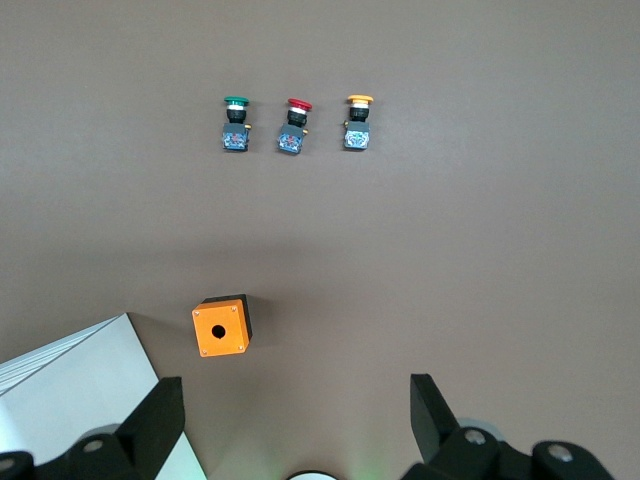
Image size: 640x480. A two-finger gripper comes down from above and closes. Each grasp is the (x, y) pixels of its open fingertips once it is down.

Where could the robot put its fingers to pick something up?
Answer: [[221, 123], [257, 126]]

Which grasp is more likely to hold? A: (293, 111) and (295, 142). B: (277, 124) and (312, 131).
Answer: B

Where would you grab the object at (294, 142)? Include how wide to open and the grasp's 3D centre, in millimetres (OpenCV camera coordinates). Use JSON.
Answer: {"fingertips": [[278, 122], [312, 132]], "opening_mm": 55, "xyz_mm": [-41, -177, 601]}

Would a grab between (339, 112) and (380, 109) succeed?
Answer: Yes

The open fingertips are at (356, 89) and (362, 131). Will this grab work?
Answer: No

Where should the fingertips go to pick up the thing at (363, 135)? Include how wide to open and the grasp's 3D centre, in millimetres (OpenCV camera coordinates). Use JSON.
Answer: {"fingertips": [[340, 122], [374, 124]], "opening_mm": 52, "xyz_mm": [55, -182, 597]}

